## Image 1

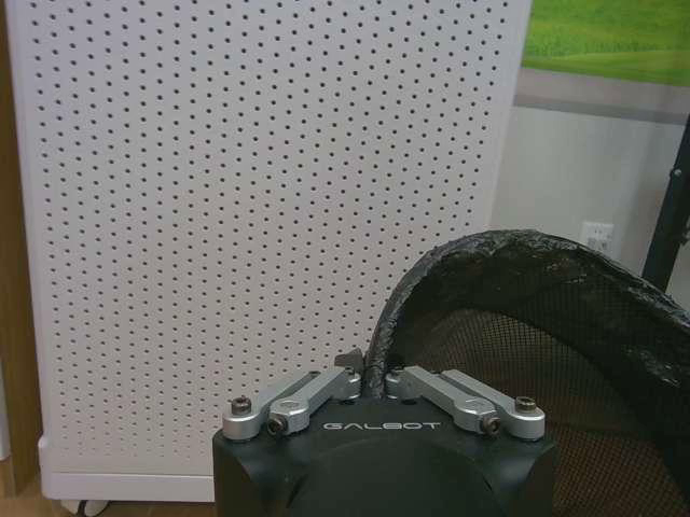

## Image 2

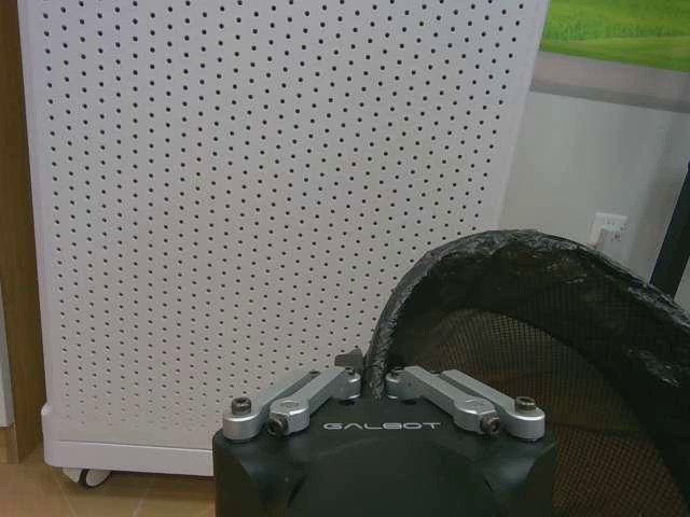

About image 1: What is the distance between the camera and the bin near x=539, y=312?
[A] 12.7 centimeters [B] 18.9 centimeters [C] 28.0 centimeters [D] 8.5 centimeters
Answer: C
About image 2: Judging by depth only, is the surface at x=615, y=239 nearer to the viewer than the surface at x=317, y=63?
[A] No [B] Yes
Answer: A
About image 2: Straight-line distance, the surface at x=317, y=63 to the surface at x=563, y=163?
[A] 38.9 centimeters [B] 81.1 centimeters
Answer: B
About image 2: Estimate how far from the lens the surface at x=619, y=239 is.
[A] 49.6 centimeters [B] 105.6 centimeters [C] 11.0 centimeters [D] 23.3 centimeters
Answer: B
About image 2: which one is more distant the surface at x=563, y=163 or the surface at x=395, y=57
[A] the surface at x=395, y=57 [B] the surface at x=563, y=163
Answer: B
